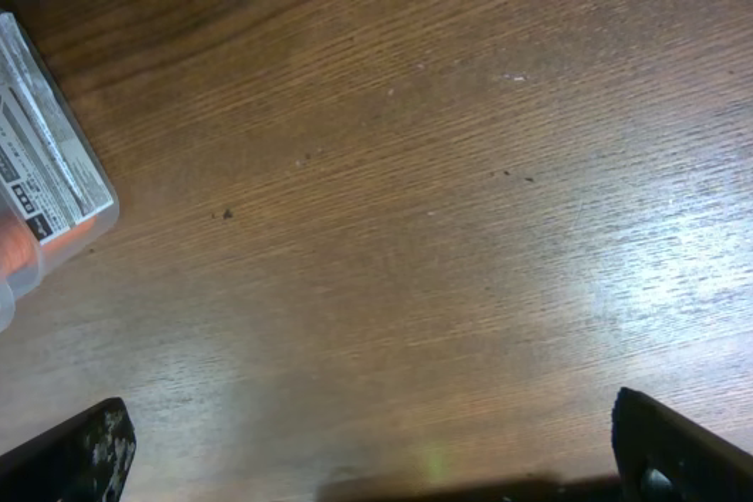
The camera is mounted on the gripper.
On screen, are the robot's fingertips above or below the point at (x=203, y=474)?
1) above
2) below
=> 1
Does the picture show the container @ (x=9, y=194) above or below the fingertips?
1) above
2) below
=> 1
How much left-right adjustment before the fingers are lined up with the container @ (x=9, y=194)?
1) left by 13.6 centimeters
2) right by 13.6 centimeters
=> 1
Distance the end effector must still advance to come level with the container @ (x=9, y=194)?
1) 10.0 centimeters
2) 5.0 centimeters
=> 1
